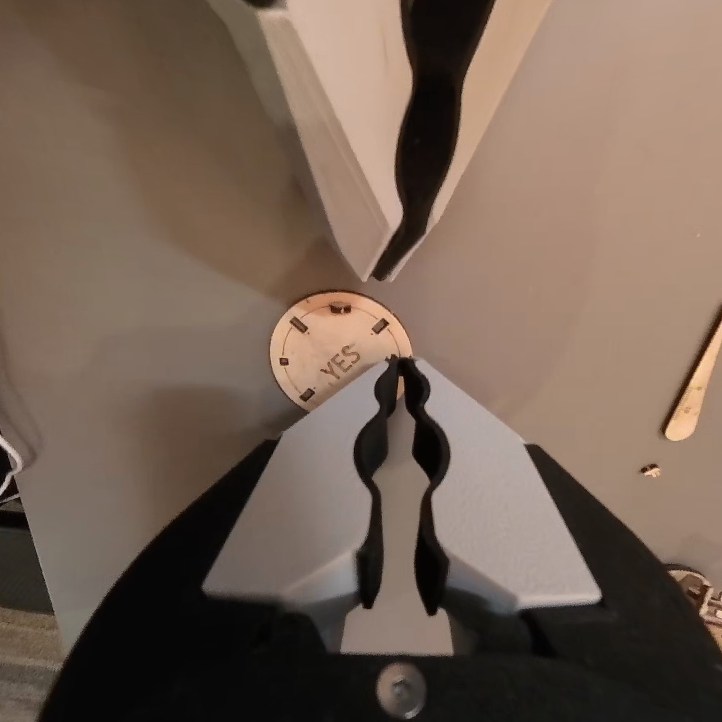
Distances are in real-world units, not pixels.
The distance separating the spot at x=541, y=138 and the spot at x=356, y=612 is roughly 24 centimetres.
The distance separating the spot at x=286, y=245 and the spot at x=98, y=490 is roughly 15 centimetres.
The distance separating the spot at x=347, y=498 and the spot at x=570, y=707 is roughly 5 centimetres.
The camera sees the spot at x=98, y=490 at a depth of 20 centimetres.
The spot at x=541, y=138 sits 13 centimetres from the camera.
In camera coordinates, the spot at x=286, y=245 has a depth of 15 centimetres.
